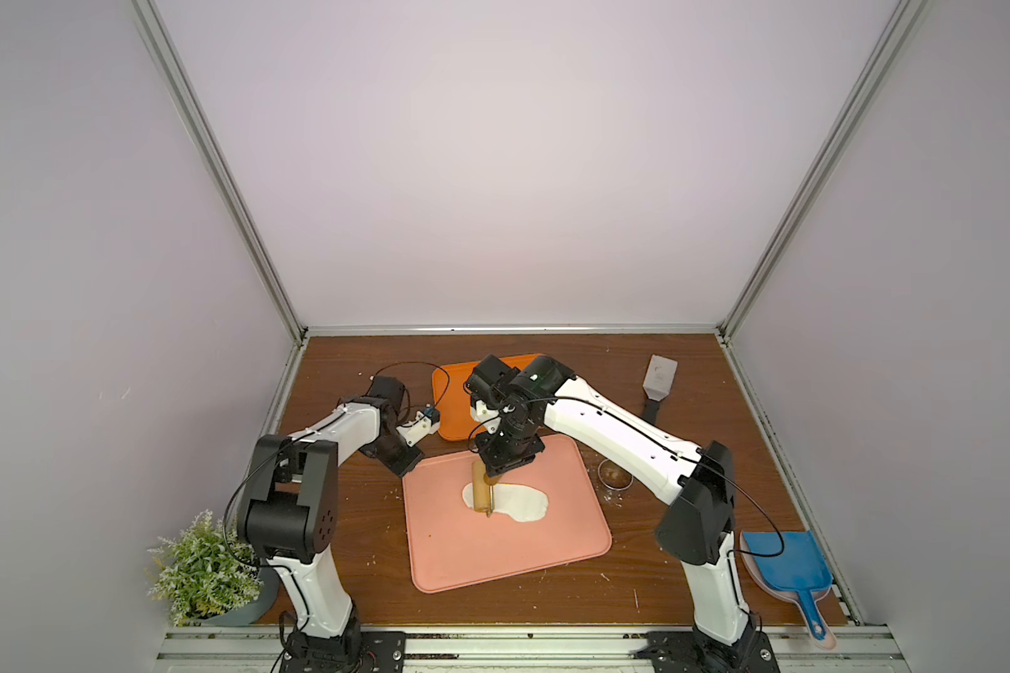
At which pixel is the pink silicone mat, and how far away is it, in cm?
(439, 522), 90.1 cm
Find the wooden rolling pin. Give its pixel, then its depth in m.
(481, 496), 0.858 m
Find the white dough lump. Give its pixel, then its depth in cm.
(526, 505), 91.0 cm
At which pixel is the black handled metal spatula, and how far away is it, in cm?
(657, 383), 112.4 cm
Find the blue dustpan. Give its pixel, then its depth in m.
(800, 573), 0.821 m
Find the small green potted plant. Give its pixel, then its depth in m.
(203, 573), 0.674 m
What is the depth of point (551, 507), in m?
0.903
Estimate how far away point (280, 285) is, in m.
1.154
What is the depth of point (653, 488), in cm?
52.5
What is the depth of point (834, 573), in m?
0.878
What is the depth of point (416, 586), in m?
0.813
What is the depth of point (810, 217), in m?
0.966
